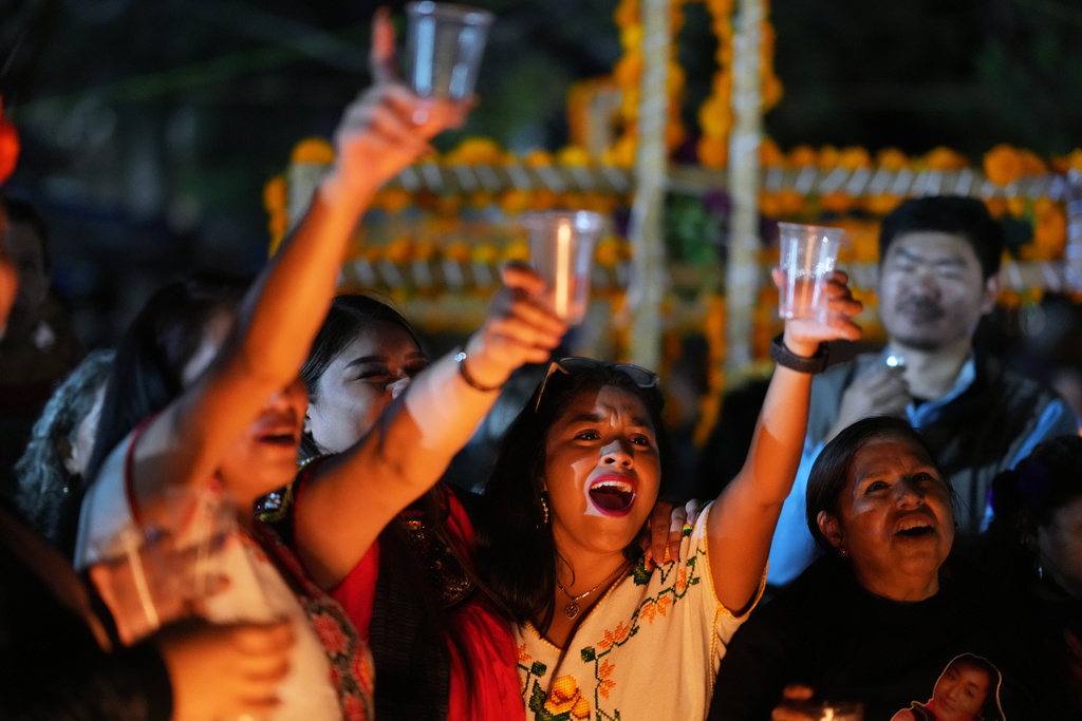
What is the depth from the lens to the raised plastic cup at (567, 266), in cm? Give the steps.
Edge pixels: (568, 210), (568, 323)
Physical span across the view ≈ 11.6 cm
Apparent span = 323 − 210 = 113 px
Focal length ≈ 2550 px
Distance from the camera = focal length × physical span ÷ apparent span = 2550 × 11.6 ÷ 113 = 261.8 cm
